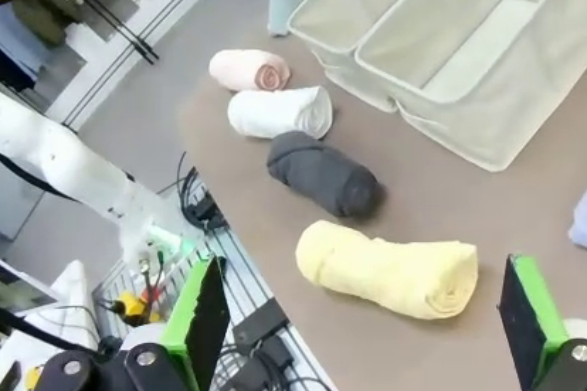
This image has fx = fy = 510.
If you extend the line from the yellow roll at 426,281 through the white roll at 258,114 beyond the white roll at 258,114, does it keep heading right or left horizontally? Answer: left
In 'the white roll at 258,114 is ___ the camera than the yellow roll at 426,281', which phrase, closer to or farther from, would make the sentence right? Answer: farther from
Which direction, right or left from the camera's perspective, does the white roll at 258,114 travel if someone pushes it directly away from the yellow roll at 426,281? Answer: left
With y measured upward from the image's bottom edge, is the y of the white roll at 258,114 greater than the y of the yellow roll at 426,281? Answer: yes
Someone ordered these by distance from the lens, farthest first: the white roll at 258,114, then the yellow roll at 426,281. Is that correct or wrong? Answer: correct
